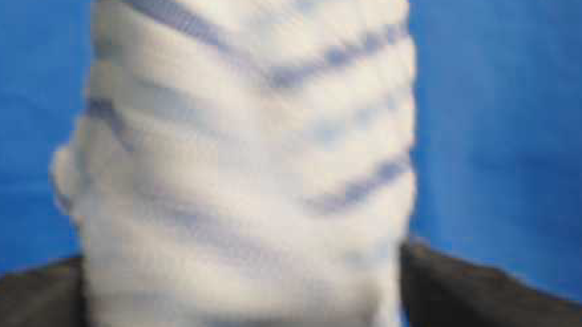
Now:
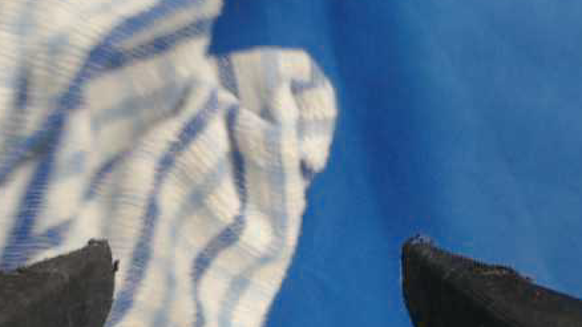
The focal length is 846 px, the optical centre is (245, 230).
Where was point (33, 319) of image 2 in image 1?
on the gripper
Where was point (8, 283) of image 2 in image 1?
on the gripper
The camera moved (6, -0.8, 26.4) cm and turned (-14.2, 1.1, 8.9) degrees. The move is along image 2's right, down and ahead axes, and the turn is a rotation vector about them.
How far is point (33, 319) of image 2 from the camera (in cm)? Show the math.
Same point in image 1: it moves with the camera, so can't triangulate
Depth by eye ≈ 12.4 cm
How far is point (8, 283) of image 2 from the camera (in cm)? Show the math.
Same point in image 1: it moves with the camera, so can't triangulate
Depth by eye ≈ 13.3 cm
